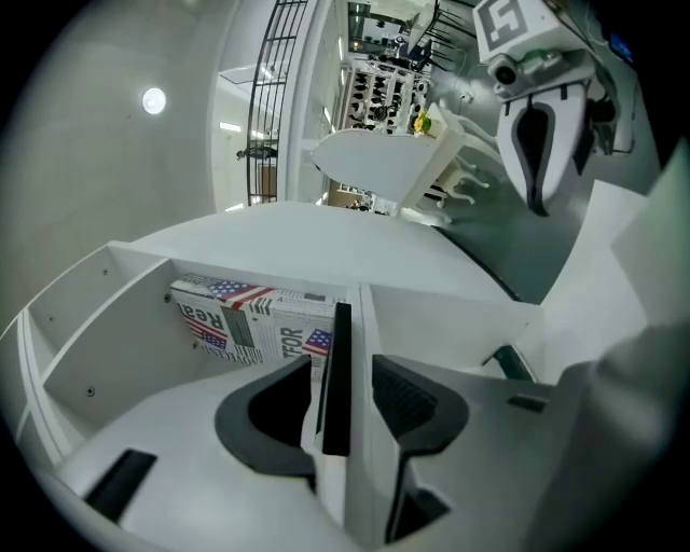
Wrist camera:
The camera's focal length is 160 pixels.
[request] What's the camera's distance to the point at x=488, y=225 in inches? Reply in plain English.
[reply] The point at x=488, y=225 appears at a camera distance of 47.1 inches.
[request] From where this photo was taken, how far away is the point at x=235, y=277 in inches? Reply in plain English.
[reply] The picture puts the point at x=235, y=277 at a depth of 8.0 inches.
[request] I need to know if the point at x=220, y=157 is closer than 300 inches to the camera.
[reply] yep
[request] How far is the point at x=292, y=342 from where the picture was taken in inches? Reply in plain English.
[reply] From the lens, the point at x=292, y=342 is about 8.4 inches away.
